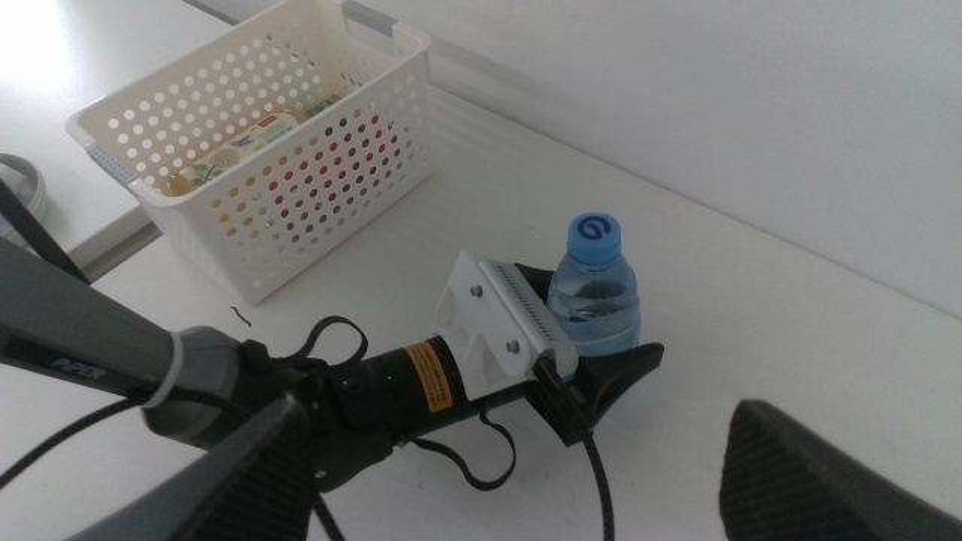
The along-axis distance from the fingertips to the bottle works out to 29.5 cm.
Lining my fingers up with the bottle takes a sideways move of 6.2 cm right.
